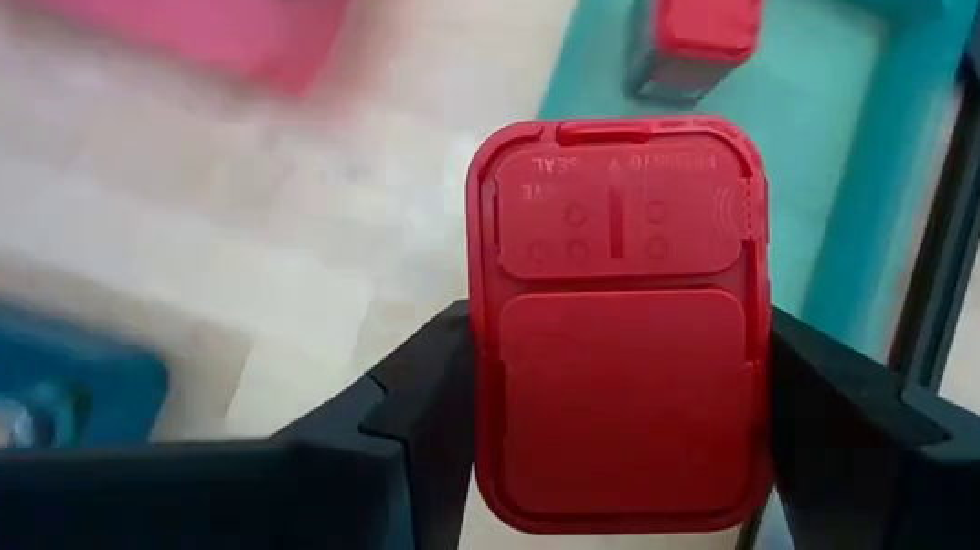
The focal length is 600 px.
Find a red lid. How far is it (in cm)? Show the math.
Location: (620, 218)
Opposite edges: (474, 330), (768, 322)
Size in pixels = √((768 − 474)² + (330 − 322)²) = 294 px
Actual size ≈ 4.6 cm
Depth = focal length × actual size / size in pixels = 600 × 4.6 / 294 = 9.4 cm
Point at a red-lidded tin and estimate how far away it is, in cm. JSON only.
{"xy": [697, 10], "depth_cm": 26.6}
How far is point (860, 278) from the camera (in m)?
0.33
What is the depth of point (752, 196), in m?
0.09
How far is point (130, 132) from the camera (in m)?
0.32
